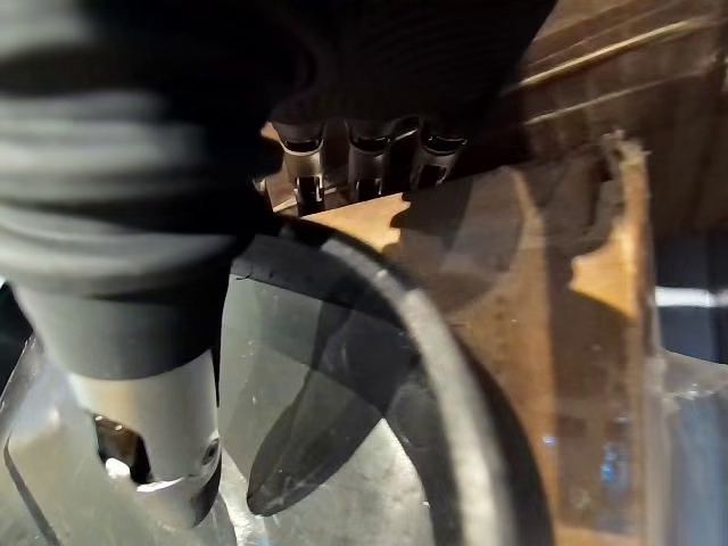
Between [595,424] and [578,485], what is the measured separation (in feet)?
0.046

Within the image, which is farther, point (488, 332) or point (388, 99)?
point (488, 332)

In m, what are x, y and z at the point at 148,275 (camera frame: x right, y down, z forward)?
(-0.029, -0.002, 0.053)

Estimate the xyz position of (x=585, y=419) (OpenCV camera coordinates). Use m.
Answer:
(0.056, 0.030, 0.085)

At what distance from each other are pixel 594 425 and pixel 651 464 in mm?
13

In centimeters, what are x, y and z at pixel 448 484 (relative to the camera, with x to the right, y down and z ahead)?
(2.6, 4.9, 9.1)

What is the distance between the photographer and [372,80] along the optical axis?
0.223 feet

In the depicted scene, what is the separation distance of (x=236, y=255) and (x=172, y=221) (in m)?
0.013

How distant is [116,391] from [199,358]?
0.014 metres

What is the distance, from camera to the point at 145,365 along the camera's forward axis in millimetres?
63

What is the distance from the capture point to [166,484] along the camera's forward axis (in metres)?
0.077

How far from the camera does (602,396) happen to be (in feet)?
0.281

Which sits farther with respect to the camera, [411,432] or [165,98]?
[411,432]

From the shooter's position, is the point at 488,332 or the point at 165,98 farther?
the point at 488,332

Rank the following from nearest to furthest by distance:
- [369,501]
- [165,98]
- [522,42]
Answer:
[165,98], [522,42], [369,501]

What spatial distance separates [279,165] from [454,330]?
5.5 centimetres

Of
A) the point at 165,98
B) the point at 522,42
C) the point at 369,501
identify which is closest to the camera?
the point at 165,98

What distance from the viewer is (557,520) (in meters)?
0.079

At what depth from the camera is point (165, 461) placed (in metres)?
0.075

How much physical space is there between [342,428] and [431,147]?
9.0cm

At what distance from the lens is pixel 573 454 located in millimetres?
83

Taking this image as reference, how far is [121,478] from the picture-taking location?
7.3cm

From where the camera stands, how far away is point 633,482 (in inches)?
3.07
